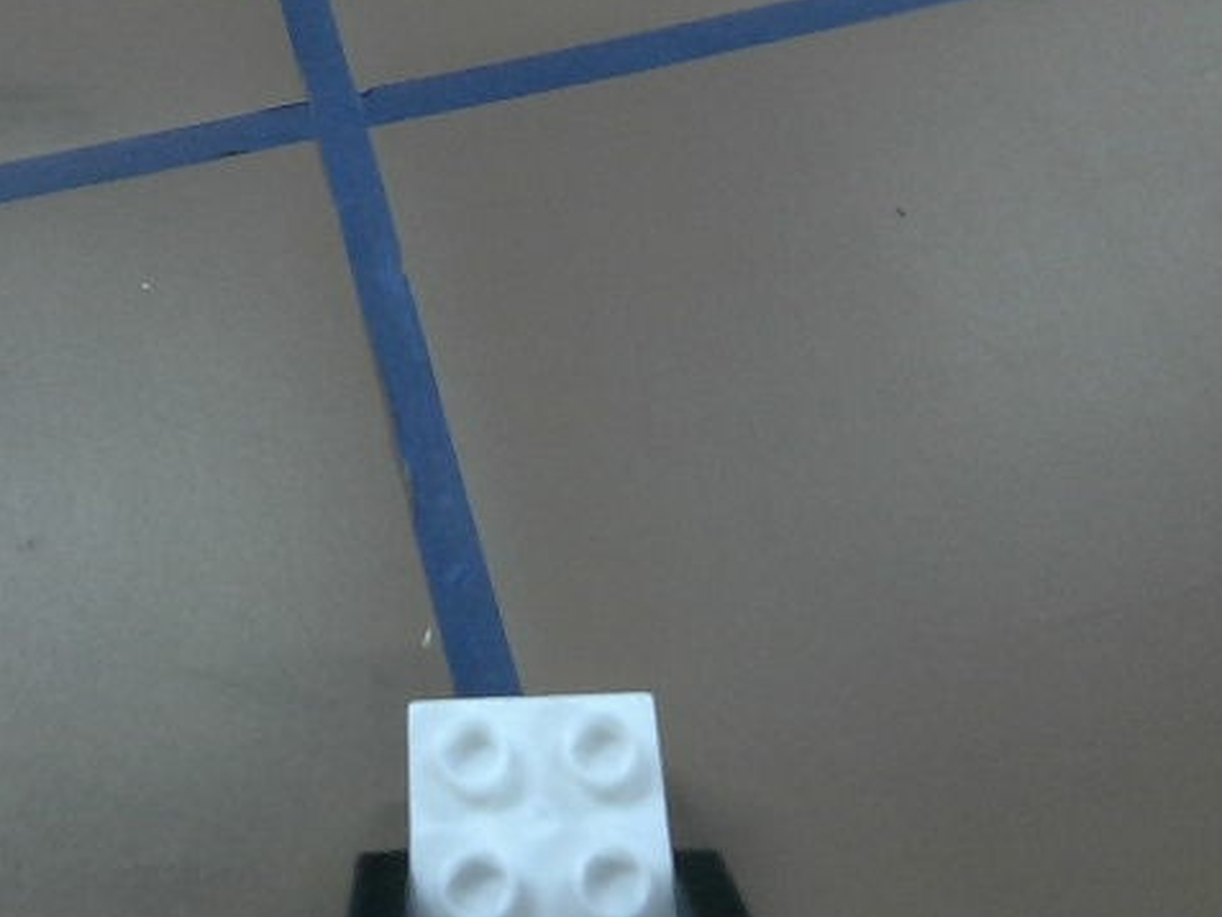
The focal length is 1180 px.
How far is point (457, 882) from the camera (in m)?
0.140
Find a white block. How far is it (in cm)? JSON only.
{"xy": [539, 813], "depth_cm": 14.4}
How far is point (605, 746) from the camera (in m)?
0.147
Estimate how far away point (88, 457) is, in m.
0.203
